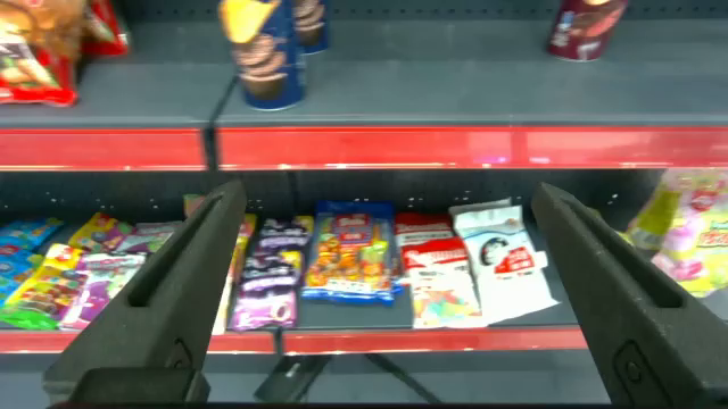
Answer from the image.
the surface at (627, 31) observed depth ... 53 centimetres
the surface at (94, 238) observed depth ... 76 centimetres
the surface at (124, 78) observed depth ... 43 centimetres
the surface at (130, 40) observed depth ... 48 centimetres
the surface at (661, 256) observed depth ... 69 centimetres
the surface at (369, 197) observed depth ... 81 centimetres
